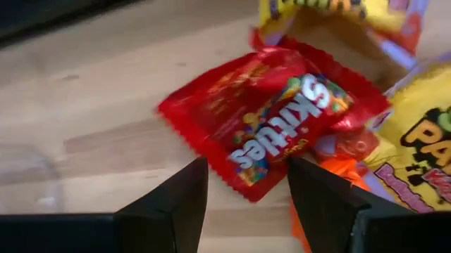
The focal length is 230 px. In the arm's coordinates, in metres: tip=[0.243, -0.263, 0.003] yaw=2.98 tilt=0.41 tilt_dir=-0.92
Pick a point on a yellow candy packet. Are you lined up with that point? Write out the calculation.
Yellow candy packet: pixel (407, 161)
Going straight down, the gripper lands at: (252, 165)
Gap right in the image: about 0.062 m
Gap up in the image: about 0.007 m
Image right, in the arm's axes = (cos(yaw), sin(yaw)) = (cos(2.98), sin(2.98)) = (-0.987, 0.161)
Image up, in the arm's axes = (-sin(yaw), cos(yaw)) = (-0.161, -0.987)
Move = gap right * image right + gap up * image up = 0.062 * (-0.987, 0.161) + 0.007 * (-0.161, -0.987) = (-0.062, 0.003) m
Target = tip + move = (0.243, -0.263) + (-0.062, 0.003) = (0.181, -0.260) m
Length of the move = sqrt((-0.062)^2 + 0.003^2) = 0.062 m
Lined up (within 0.02 m)? 0.062 >= 0.02, so no
